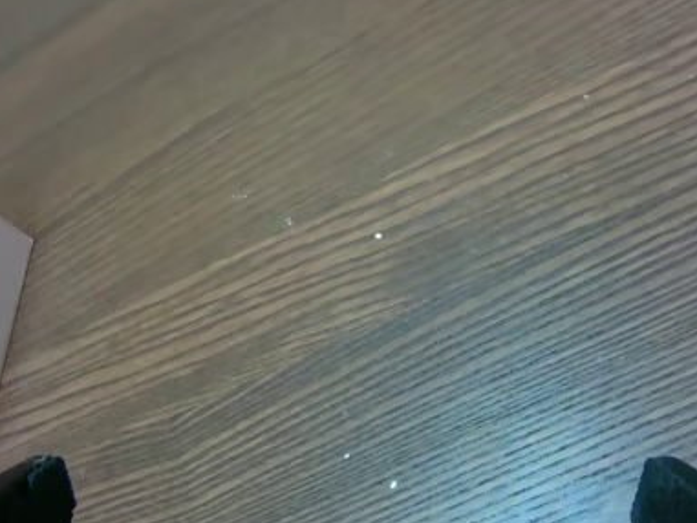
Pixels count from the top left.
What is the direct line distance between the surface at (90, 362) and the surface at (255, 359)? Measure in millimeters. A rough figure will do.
Just about 97 millimetres.
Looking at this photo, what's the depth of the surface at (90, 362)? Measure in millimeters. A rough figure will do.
Approximately 292 millimetres.
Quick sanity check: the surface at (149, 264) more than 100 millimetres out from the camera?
Yep
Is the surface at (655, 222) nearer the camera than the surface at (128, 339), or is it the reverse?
It's the surface at (655, 222).
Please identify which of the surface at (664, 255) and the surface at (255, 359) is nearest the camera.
Closer: the surface at (664, 255)
